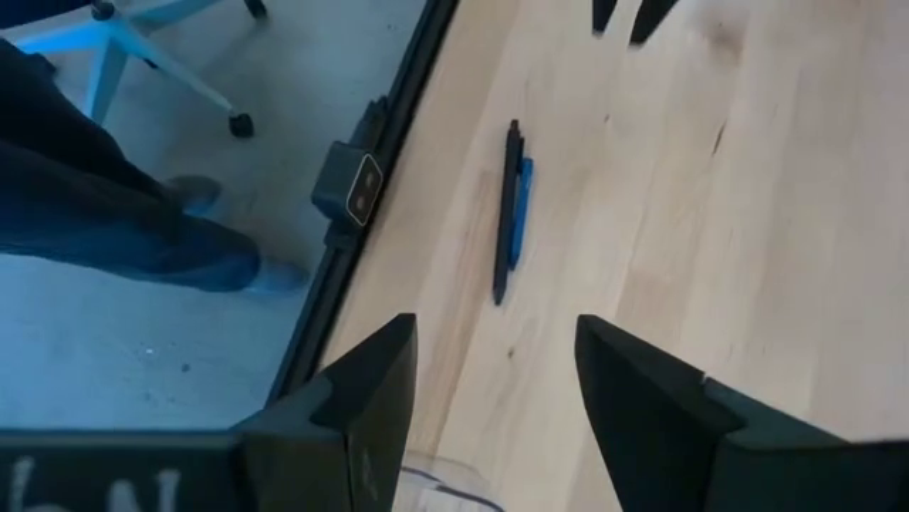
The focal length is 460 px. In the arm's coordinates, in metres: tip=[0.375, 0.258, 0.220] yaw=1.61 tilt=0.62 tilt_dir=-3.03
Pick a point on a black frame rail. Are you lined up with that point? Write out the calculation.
Black frame rail: at (405, 117)
Where the gripper would land if it went straight down: (483, 363)
Error right in the image ≈ -0.061 m
Error up in the image ≈ 0.193 m
Image right, in the arm's axes = (cos(yaw), sin(yaw)) = (cos(1.61), sin(1.61)) = (-0.039, 0.999)
Image up, in the arm's axes = (-sin(yaw), cos(yaw)) = (-0.999, -0.039)
Move = error right * image right + error up * image up = -0.061 * (-0.039, 0.999) + 0.193 * (-0.999, -0.039) = (-0.190, -0.068) m
New position = tip + move = (0.375, 0.258) + (-0.190, -0.068) = (0.185, 0.190) m
Distance to move = sqrt((-0.190)^2 + (-0.068)^2) = 0.202 m
Lined up (within 0.02 m)? 0.202 >= 0.02, so no
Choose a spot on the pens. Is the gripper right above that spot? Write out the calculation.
Pens: at (507, 214)
Where the gripper would land if it went straight down: (483, 363)
Error right in the image ≈ 0.019 m
Error up in the image ≈ 0.108 m
Image right, in the arm's axes = (cos(yaw), sin(yaw)) = (cos(1.61), sin(1.61)) = (-0.039, 0.999)
Image up, in the arm's axes = (-sin(yaw), cos(yaw)) = (-0.999, -0.039)
Move = error right * image right + error up * image up = 0.019 * (-0.039, 0.999) + 0.108 * (-0.999, -0.039) = (-0.109, 0.015) m
New position = tip + move = (0.375, 0.258) + (-0.109, 0.015) = (0.266, 0.273) m
Distance to move = sqrt((-0.109)^2 + 0.015^2) = 0.110 m
Lined up (within 0.02 m)? 0.110 >= 0.02, so no
